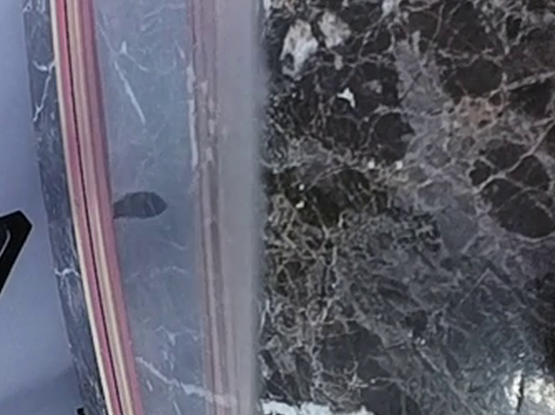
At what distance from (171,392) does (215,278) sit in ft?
0.338

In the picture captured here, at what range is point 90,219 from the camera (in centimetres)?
31.6

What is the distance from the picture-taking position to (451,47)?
0.098 meters

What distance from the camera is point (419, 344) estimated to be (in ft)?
0.388

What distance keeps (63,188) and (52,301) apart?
0.718 feet

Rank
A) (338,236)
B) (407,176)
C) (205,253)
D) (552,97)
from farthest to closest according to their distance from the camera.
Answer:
(205,253) > (338,236) > (407,176) > (552,97)

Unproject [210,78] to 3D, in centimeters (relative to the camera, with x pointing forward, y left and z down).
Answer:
(18.2, 2.2, -4.2)

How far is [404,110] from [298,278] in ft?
0.207

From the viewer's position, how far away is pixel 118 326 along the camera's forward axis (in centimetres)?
32.2

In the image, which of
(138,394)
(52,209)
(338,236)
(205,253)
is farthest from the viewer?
(52,209)

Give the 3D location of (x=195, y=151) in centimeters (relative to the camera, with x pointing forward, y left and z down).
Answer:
(20.2, 2.9, -2.0)

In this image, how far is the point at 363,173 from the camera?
0.127 metres

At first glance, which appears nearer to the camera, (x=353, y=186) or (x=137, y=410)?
(x=353, y=186)

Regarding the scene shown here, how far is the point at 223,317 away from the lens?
20.5 cm

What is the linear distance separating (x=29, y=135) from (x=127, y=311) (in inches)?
14.53

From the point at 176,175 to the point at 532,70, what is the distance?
6.20 inches

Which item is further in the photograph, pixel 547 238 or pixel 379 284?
pixel 379 284

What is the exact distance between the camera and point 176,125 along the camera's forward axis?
0.693 feet

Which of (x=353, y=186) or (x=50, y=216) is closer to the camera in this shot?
(x=353, y=186)

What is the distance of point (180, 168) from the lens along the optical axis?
0.216 m

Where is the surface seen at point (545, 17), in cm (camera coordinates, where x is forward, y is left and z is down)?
(8.0, -4.3, -3.0)

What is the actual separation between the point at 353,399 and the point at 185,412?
0.147 metres

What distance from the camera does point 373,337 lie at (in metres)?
0.132
